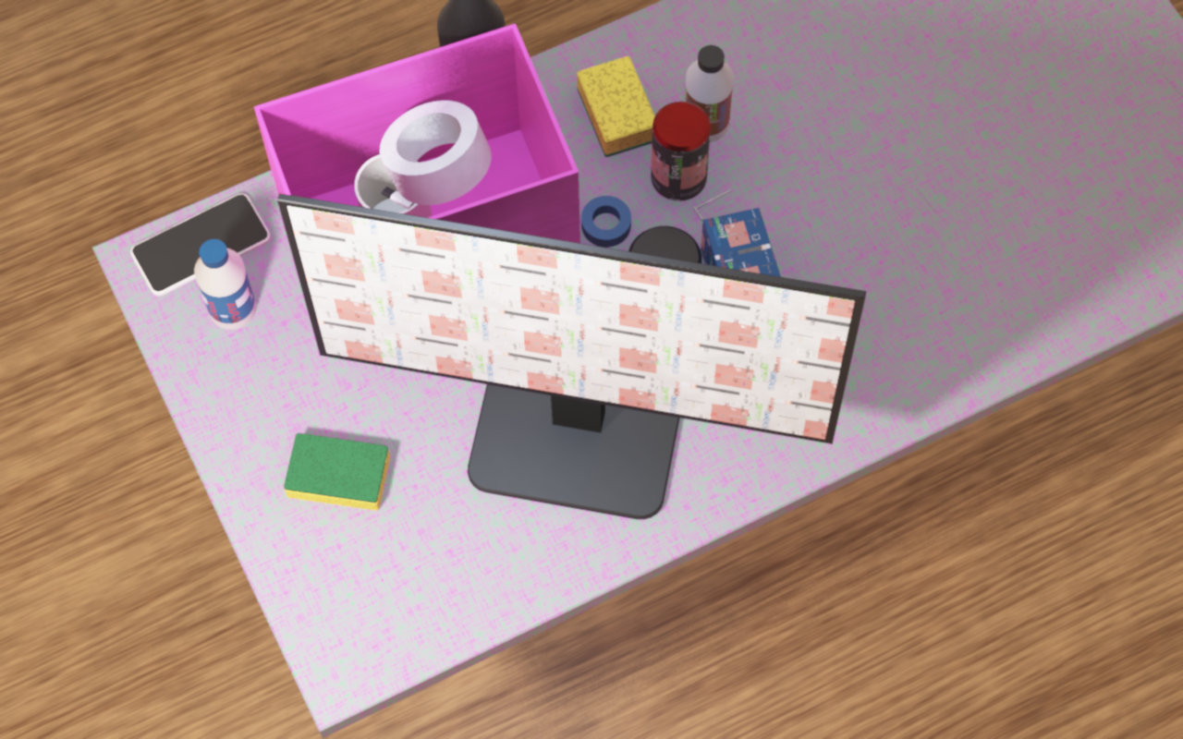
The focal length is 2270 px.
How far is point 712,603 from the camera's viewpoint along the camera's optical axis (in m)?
3.30

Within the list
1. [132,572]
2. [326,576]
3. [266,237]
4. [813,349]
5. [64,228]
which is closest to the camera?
[813,349]

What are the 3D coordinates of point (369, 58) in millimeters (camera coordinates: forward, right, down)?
(3691, -361, -505)

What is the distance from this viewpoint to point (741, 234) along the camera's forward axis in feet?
8.38

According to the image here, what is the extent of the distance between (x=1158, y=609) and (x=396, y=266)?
153.5cm

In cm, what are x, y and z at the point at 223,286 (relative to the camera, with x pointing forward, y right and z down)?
(250.2, -40.5, -9.1)

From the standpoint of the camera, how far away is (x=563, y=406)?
247.8 cm

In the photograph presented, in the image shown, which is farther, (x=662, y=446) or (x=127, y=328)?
(x=127, y=328)

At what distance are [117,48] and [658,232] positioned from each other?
4.719 feet

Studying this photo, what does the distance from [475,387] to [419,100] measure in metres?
0.33

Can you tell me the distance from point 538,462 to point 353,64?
1.36 meters

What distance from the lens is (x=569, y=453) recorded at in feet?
8.25

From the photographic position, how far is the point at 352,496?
247.4 centimetres

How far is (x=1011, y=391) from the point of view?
2.55 m

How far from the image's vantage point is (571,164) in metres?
2.43

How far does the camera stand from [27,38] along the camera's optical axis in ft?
12.18

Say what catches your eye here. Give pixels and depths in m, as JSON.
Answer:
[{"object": "bottle", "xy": [711, 88], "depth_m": 2.591}, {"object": "sponge", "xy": [336, 471], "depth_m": 2.486}]

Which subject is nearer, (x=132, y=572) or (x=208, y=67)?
(x=132, y=572)
